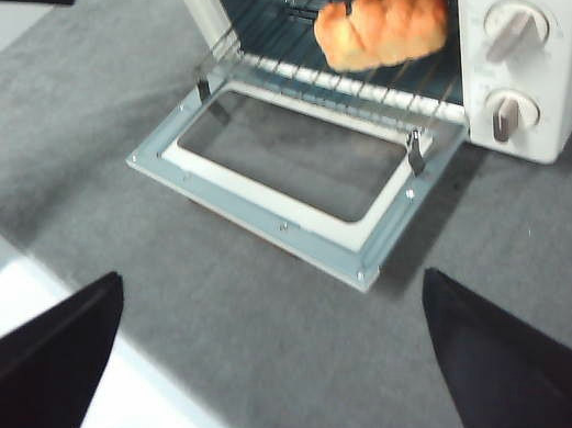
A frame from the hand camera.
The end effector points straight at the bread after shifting 3.9 inches to the right and 1.3 inches up.
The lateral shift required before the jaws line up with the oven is 1.8 inches to the right.
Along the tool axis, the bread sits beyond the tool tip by 11.7 inches.
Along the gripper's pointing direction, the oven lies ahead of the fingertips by 14.0 inches.
